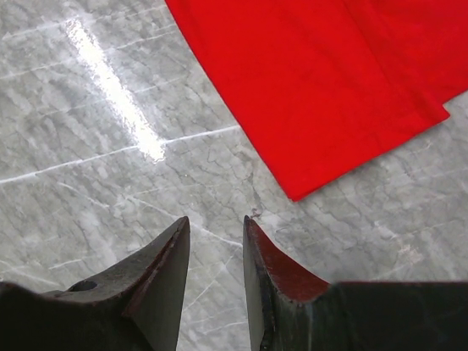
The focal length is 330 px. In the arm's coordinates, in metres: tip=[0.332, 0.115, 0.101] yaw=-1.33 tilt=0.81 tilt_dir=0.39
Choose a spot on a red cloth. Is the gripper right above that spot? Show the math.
Red cloth: at (332, 72)
Going straight down, the gripper lands at: (240, 200)
Gap right in the image ≈ 0.060 m
Gap up in the image ≈ 0.086 m
Image right, in the arm's axes = (cos(yaw), sin(yaw)) = (cos(-1.33), sin(-1.33)) = (0.238, -0.971)
Image up, in the arm's axes = (-sin(yaw), cos(yaw)) = (0.971, 0.238)
Move = gap right × image right + gap up × image up = 0.060 × (0.238, -0.971) + 0.086 × (0.971, 0.238) = (0.098, -0.038) m
Target = tip + move = (0.332, 0.115) + (0.098, -0.038) = (0.430, 0.077) m
Distance to move = √(0.098² + (-0.038)²) = 0.105 m
Lined up (within 0.02 m)? 0.105 ≥ 0.02, so no
